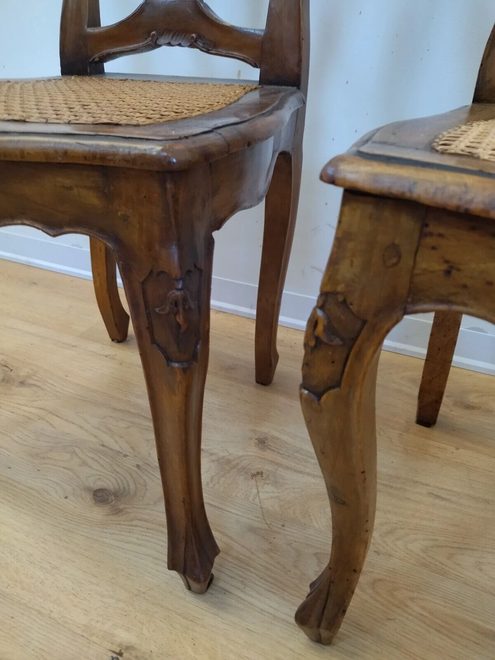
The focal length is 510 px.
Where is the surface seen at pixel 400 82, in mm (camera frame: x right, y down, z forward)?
(287, -463, 955)

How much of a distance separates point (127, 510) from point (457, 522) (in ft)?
1.64

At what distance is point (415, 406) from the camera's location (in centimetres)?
101

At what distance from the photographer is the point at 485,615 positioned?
644mm

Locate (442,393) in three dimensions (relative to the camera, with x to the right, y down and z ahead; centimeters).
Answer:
(35, 11, 91)

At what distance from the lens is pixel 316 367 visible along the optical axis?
41cm

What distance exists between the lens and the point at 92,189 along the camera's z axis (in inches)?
18.0

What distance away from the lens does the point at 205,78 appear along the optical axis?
92 centimetres

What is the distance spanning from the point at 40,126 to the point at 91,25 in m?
0.58

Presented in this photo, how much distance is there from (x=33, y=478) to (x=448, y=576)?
643 millimetres

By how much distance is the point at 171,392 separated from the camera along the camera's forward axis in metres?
0.52

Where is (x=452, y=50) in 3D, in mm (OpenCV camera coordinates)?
(361, -493, 897)

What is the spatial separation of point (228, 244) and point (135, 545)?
0.75 meters

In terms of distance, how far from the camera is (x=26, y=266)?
1.56 meters

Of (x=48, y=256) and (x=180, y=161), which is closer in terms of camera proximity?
(x=180, y=161)

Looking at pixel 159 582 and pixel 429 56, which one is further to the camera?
pixel 429 56

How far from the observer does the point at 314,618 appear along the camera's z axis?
58cm

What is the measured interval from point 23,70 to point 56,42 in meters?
0.13

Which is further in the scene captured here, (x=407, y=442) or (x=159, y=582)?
(x=407, y=442)

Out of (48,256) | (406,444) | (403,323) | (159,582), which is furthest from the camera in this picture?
(48,256)

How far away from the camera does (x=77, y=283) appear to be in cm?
147

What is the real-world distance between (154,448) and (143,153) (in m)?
0.60

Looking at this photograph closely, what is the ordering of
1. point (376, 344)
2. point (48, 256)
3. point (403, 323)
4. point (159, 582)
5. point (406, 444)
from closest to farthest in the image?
point (376, 344), point (159, 582), point (406, 444), point (403, 323), point (48, 256)
